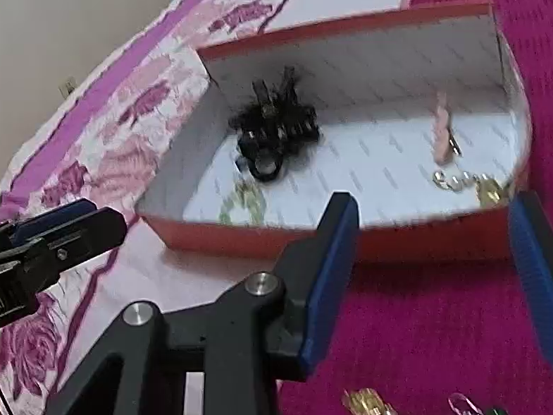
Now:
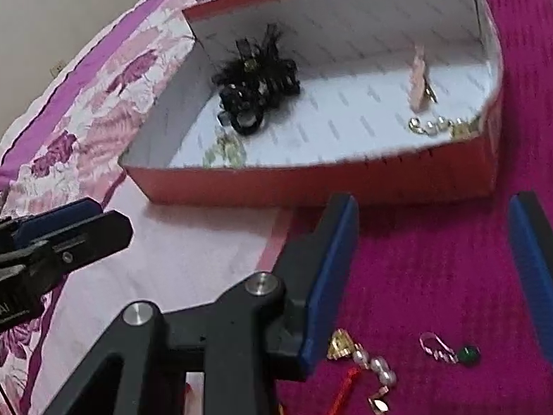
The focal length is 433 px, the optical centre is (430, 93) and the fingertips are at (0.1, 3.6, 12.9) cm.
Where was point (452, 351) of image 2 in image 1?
[481, 411]
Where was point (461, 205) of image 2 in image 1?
[489, 264]
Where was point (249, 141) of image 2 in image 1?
[268, 189]
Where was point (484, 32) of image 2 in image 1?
[508, 81]
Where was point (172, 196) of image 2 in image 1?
[190, 244]
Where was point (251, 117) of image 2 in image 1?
[270, 164]
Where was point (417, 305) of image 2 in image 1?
[446, 366]
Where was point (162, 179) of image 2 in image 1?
[180, 230]
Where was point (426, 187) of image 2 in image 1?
[455, 249]
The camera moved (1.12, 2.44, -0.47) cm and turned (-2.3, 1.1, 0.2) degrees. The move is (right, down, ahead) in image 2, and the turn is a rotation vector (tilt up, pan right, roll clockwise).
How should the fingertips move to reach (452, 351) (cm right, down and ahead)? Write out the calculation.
Match in image 1: (481, 411)
Lens distortion: too large to triangulate
Estimated depth ≈ 17.2 cm
Right of the camera ≈ 1.0 cm
Down from the camera ≈ 11.7 cm
Offset = (right, down, depth) - fingertips = (1.0, 11.7, 17.2) - (0.1, 3.6, 12.9) = (0.9, 8.1, 4.3) cm
Would the fingertips close on that exact spot? no
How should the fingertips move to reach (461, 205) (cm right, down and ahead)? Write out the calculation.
Match in image 1: (489, 264)
Lens distortion: too large to triangulate
Estimated depth ≈ 24.0 cm
Right of the camera = (x - centre x) · depth / focal length = (461 - 430) · 24.0 / 433 = 1.7 cm
Down from the camera = (y - centre y) · depth / focal length = (205 - 93) · 24.0 / 433 = 6.2 cm
Offset = (right, down, depth) - fingertips = (1.7, 6.2, 24.0) - (0.1, 3.6, 12.9) = (1.6, 2.6, 11.1) cm
Would the fingertips close on that exact spot? no
